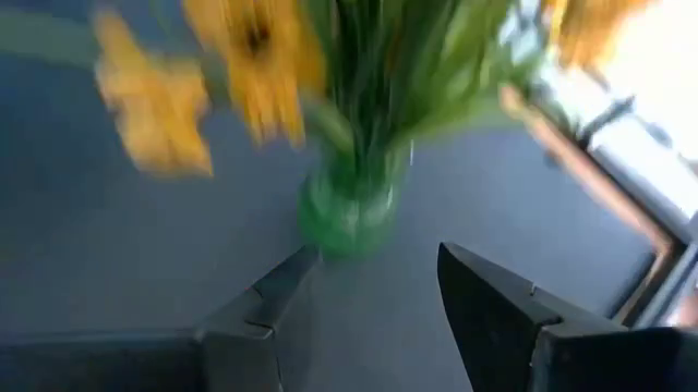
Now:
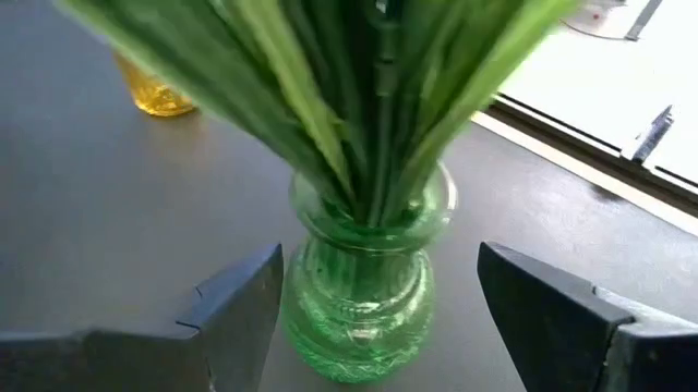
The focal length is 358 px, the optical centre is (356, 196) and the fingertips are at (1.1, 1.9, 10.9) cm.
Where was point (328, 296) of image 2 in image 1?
[329, 198]
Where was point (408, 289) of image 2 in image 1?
[380, 198]
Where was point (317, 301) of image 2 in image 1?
[322, 201]
